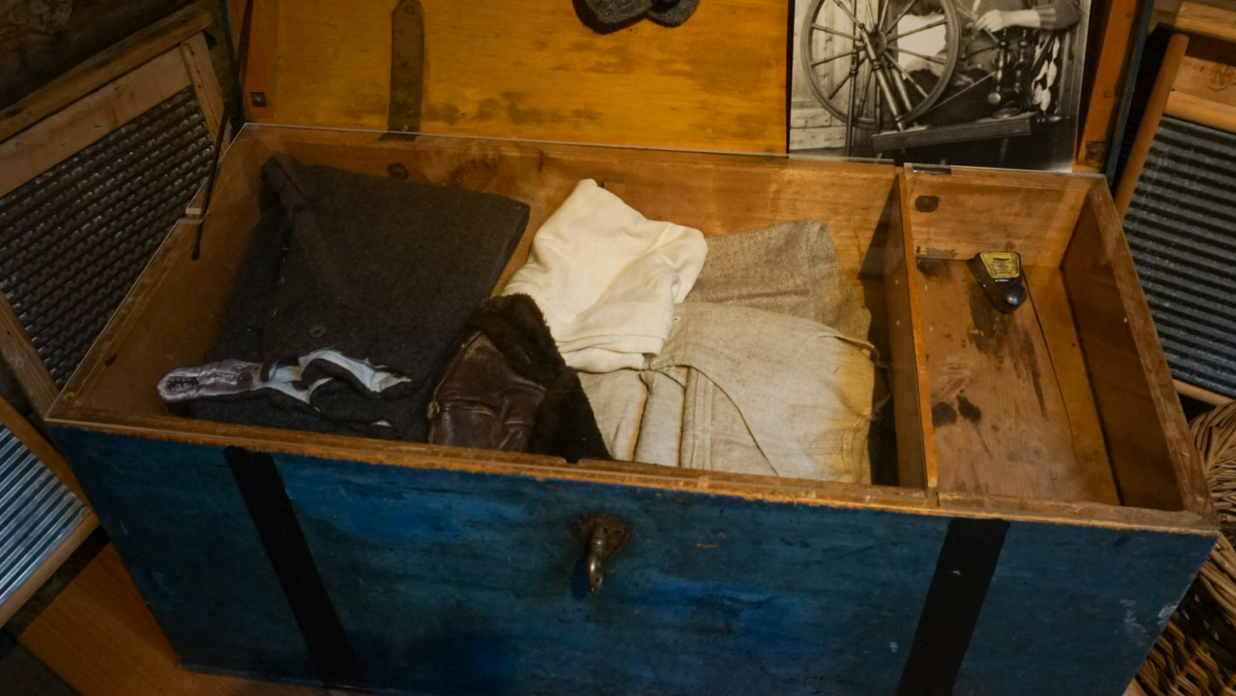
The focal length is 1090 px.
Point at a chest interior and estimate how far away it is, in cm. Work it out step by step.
Pixel: (890, 246)
Endpoints: (155, 264), (1149, 342)
Size in pixels = sqrt((1149 - 155)**2 + (342 - 264)**2) = 997 px
Actual size ~ 118.0 cm
Distance from the camera = focal length * actual size / size in pixels = 1090 * 118.0 / 997 = 129.0 cm
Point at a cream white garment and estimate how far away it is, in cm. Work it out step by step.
Pixel: (607, 278)
Endpoints: (605, 371), (607, 191)
Size in pixels = sqrt((607 - 605)**2 + (371 - 191)**2) = 180 px
Actual size ~ 21.5 cm
Distance from the camera = focal length * actual size / size in pixels = 1090 * 21.5 / 180 = 130.2 cm
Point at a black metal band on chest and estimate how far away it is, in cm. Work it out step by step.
Pixel: (296, 566)
Endpoints: (239, 447), (347, 687)
Size in pixels = sqrt((347 - 239)**2 + (687 - 447)**2) = 263 px
Actual size ~ 26.9 cm
Distance from the camera = focal length * actual size / size in pixels = 1090 * 26.9 / 263 = 111.5 cm
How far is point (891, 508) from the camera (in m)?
0.974
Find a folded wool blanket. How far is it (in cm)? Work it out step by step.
Pixel: (361, 289)
Endpoints: (193, 412), (495, 194)
Size in pixels = sqrt((495 - 193)**2 + (412 - 194)**2) = 372 px
Actual size ~ 41.7 cm
Distance from the camera = focal length * actual size / size in pixels = 1090 * 41.7 / 372 = 122.2 cm
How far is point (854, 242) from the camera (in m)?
1.389
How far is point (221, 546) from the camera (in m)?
1.109
